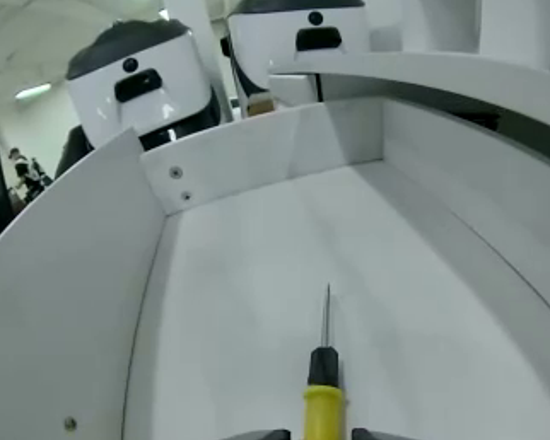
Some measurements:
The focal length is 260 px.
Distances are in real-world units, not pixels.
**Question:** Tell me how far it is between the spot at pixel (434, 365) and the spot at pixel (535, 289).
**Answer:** Estimated: 11 cm.

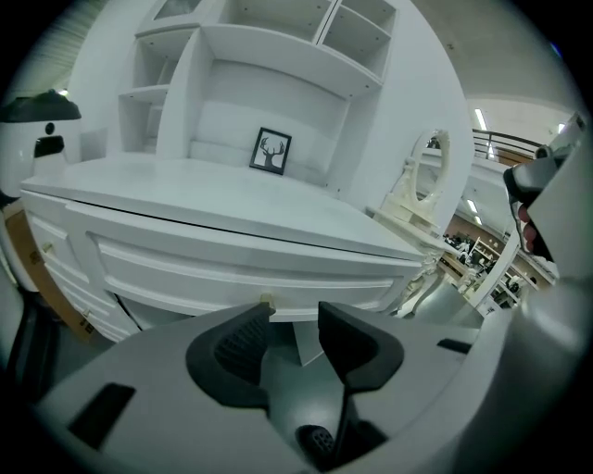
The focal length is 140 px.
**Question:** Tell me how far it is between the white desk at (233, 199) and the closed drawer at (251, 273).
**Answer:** Estimated: 10 cm.

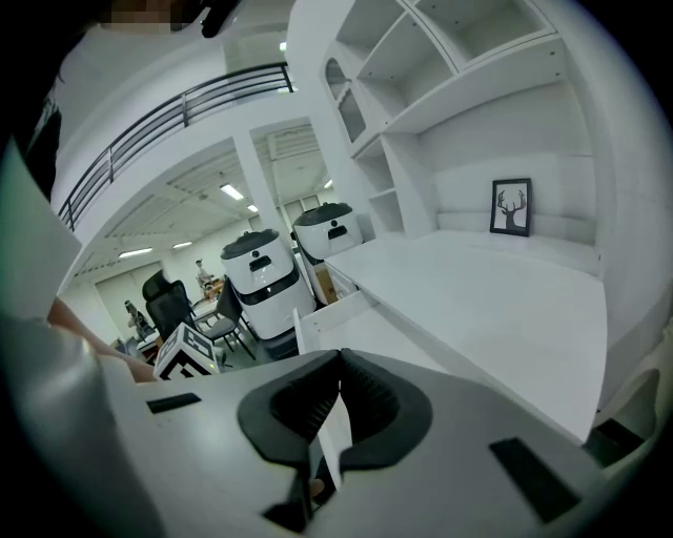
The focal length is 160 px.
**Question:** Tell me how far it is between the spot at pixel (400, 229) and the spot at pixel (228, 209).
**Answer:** Estimated: 462 cm.

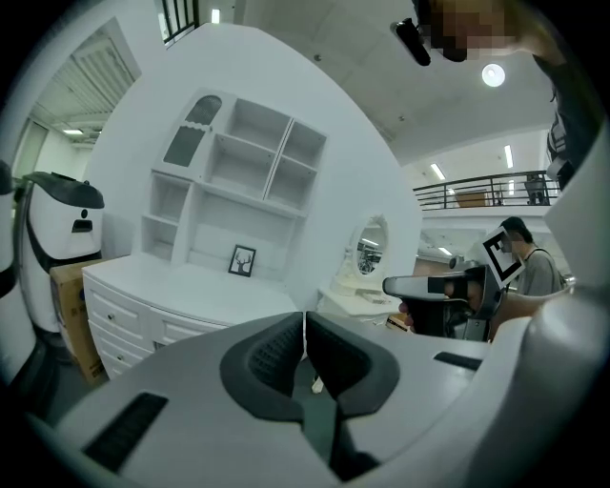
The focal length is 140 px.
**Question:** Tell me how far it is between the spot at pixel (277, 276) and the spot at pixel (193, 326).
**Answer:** Estimated: 78 cm.

